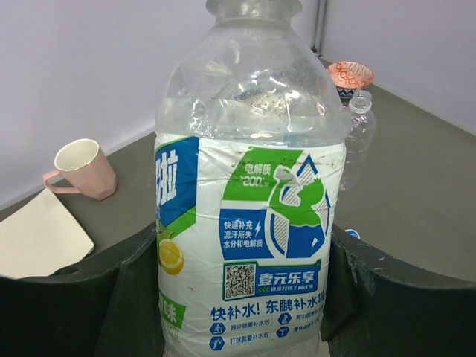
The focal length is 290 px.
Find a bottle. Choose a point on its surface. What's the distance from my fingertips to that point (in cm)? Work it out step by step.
Where the fingertips would meet: at (243, 216), depth ≈ 14.9 cm
Bottle: at (253, 123), depth ≈ 8.3 cm
Forward = object depth − fingertip depth = 8.3 − 14.9 = -6.6 cm
Right of the fingertips ≈ 0.3 cm
Down from the fingertips ≈ -3.5 cm
Distance = √(forward² + right² + down²) = √((-6.6)² + 0.3² + (-3.5)²) = 7.5 cm
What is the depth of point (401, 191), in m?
0.562
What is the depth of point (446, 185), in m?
0.562
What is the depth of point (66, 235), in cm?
54.5
